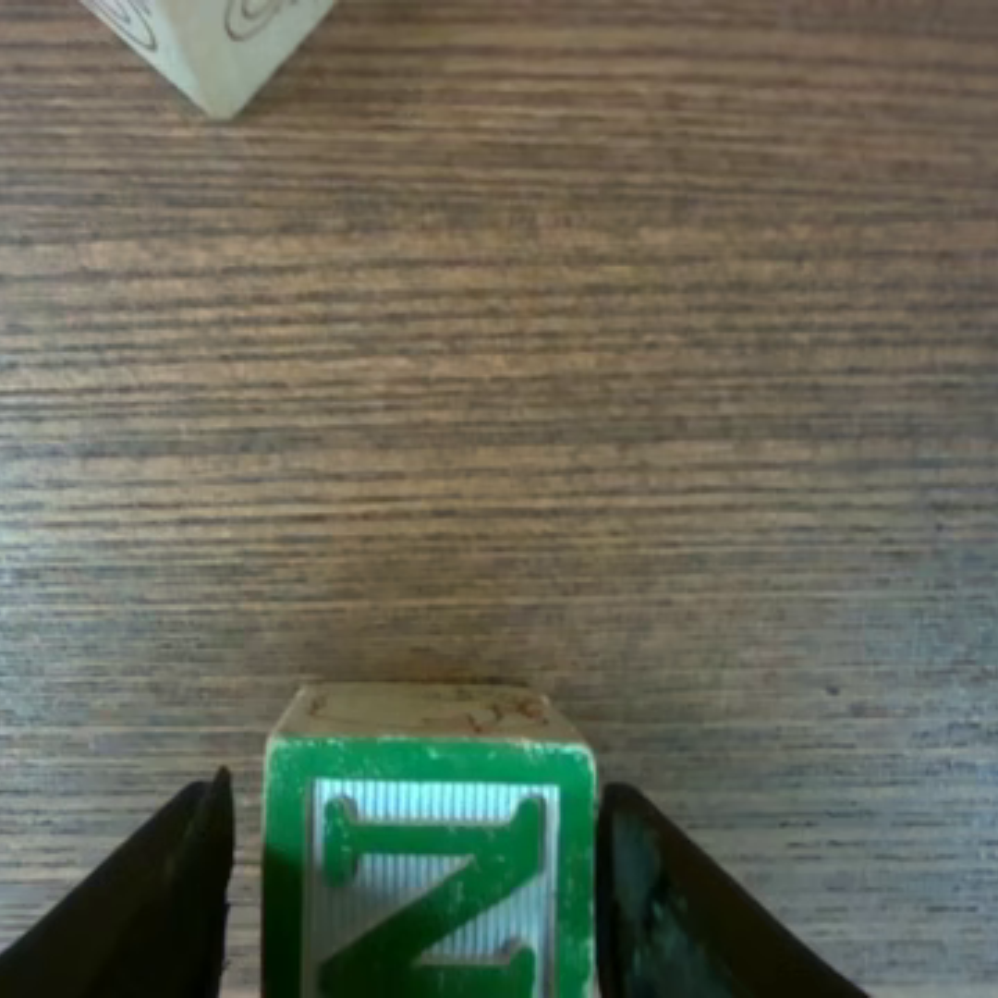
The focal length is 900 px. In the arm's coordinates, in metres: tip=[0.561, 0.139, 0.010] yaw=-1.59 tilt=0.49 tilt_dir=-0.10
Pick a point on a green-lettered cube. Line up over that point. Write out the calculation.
Green-lettered cube: pixel (431, 777)
Spot straight below the gripper: (411, 826)
Error right in the picture ≈ 0.001 m
Error up in the picture ≈ 0.009 m
Picture right, in the arm's axes = (cos(yaw), sin(yaw)) = (cos(-1.59), sin(-1.59)) = (-0.019, -1.000)
Picture up, in the arm's axes = (-sin(yaw), cos(yaw)) = (1.000, -0.019)
Move = error right · picture right + error up · picture up = 0.001 · (-0.019, -1.000) + 0.009 · (1.000, -0.019) = (0.009, -0.001) m
Goal = tip + move = (0.561, 0.139) + (0.009, -0.001) = (0.570, 0.138) m
Length of the move = √(0.009² + (-0.001)²) = 0.009 m
Already lined up (within 0.02 m)? 0.009 < 0.02, so yes
